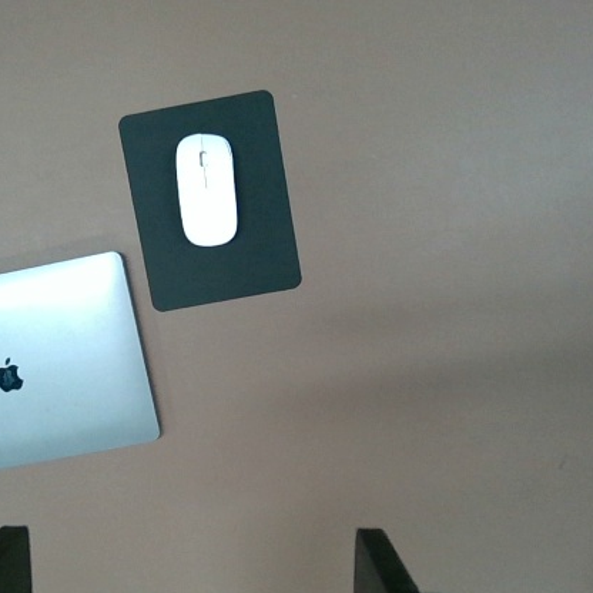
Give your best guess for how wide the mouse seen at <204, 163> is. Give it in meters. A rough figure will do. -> 0.06 m
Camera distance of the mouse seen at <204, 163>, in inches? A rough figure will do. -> 22 in
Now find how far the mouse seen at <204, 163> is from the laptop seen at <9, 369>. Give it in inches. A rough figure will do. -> 12 in
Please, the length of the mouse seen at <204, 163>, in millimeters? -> 113 mm
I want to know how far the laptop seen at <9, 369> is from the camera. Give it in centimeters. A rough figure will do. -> 60 cm
